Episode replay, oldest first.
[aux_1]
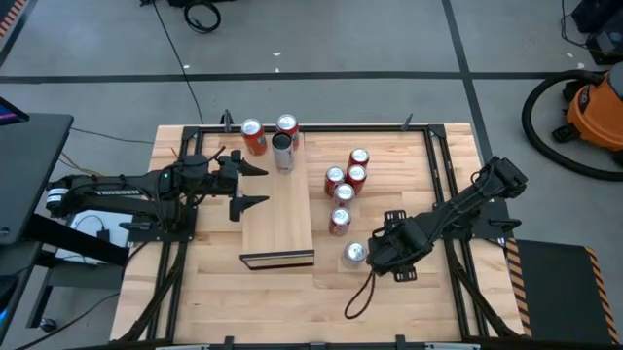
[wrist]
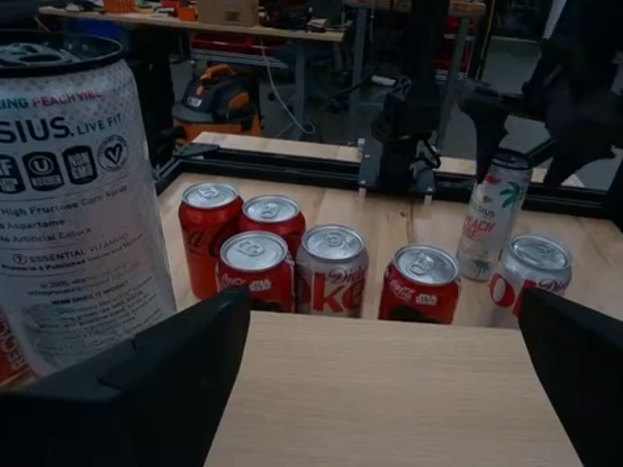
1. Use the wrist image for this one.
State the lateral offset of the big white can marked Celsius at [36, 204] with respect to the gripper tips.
10 centimeters left
